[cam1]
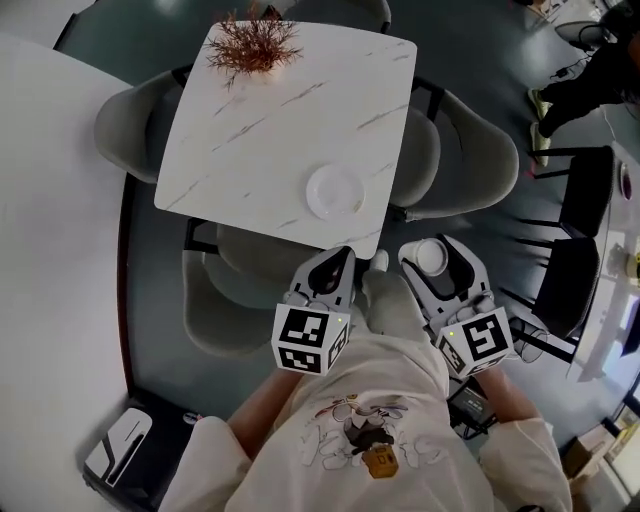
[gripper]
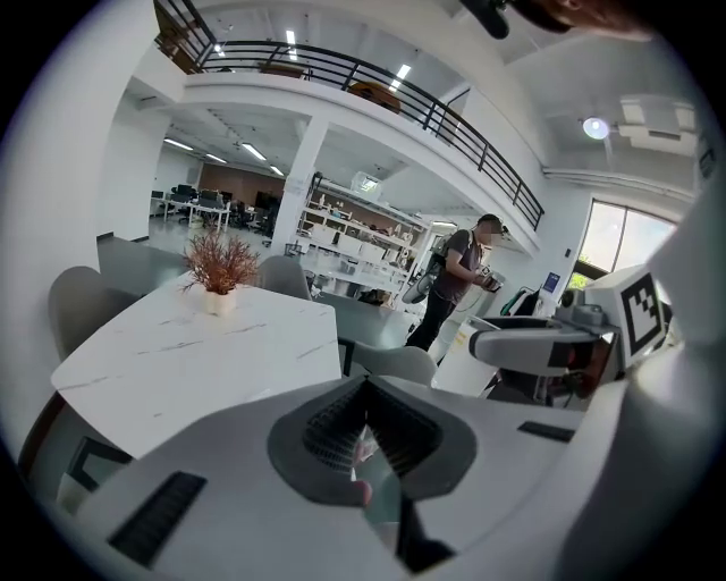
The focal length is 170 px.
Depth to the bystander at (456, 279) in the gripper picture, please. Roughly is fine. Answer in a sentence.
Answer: That's 1.4 m.
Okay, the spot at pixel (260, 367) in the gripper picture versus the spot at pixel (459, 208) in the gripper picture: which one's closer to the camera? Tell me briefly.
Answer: the spot at pixel (260, 367) in the gripper picture
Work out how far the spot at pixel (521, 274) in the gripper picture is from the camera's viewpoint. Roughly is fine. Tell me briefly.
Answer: Looks like 3.6 m.
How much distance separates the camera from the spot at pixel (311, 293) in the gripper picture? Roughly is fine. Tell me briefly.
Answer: Maybe 2.4 m.
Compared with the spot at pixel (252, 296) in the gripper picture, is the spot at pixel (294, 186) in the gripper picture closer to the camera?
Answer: nope
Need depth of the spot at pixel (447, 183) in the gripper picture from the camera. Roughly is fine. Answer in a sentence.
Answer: The depth is 2.3 m.
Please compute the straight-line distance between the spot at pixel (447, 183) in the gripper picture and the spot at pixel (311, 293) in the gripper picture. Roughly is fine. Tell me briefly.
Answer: 2.7 m
